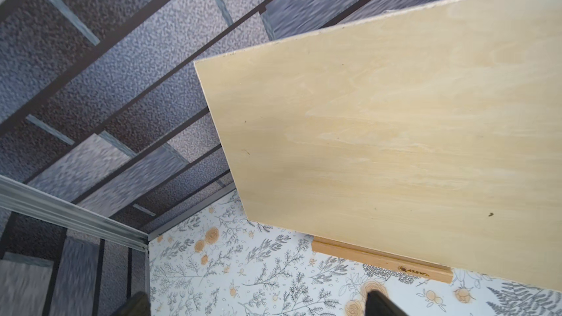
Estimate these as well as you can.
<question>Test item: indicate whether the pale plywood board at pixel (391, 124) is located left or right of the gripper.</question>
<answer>Looks like right.</answer>
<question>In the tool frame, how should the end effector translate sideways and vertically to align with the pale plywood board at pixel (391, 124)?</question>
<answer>It's 5.8 inches right and 1.0 inches up in the gripper's frame.</answer>
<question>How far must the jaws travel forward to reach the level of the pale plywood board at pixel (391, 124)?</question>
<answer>Around 6.9 inches forward.</answer>
